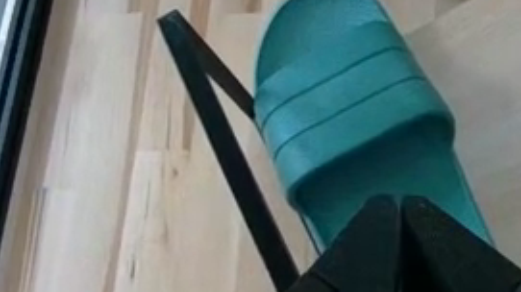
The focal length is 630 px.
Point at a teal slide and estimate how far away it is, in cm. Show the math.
Position in the image: (352, 110)
Edge pixels: (275, 164), (439, 97)
Span in pixels = sqrt((439 - 275)^2 + (164 - 97)^2) = 177 px
Actual span ≈ 9.5 cm
Depth = focal length * actual span / span in pixels = 630 * 9.5 / 177 = 33.8 cm
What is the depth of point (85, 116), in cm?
48.2
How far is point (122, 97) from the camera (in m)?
0.483
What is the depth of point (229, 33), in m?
0.488
